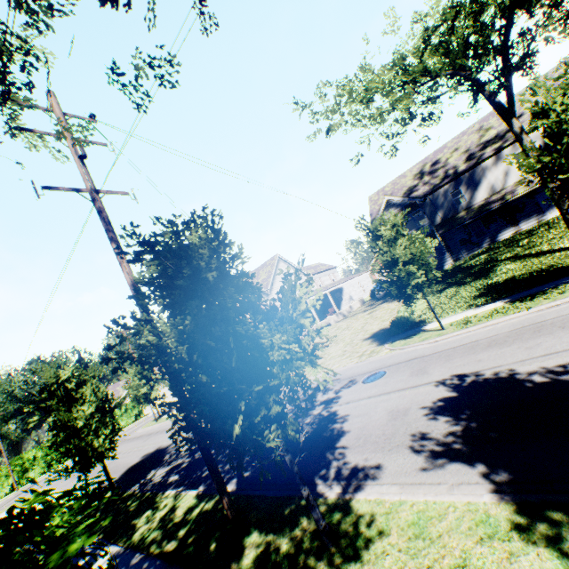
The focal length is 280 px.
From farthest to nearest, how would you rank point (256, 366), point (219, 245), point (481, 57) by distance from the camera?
point (481, 57) → point (256, 366) → point (219, 245)

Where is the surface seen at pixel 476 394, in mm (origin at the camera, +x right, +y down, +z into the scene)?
(4796, 2748, 7121)

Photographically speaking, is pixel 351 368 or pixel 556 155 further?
pixel 351 368

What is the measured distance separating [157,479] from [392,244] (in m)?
14.8

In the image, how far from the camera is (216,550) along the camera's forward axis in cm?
600

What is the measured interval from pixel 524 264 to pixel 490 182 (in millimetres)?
12104

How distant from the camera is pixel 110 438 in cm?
1247

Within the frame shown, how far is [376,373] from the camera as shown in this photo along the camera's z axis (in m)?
12.1

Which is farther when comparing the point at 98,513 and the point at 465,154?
the point at 465,154

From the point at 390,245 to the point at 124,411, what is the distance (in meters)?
48.6

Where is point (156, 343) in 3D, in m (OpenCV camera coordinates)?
(-1.94, 0.90, 4.34)

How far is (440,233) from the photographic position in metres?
26.4

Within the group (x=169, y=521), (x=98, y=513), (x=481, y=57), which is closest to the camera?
(x=169, y=521)

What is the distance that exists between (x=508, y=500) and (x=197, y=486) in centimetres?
944

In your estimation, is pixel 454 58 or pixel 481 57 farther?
pixel 454 58

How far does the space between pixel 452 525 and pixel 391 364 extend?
336 inches

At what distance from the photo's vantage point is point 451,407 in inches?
279

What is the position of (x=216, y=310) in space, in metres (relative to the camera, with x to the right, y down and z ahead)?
(-1.08, 0.42, 4.52)

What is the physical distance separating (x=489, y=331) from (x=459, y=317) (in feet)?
10.9

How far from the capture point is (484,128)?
26.7 metres

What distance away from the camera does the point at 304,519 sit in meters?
5.63

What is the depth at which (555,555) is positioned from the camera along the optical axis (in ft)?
10.4

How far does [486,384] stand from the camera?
24.0 ft
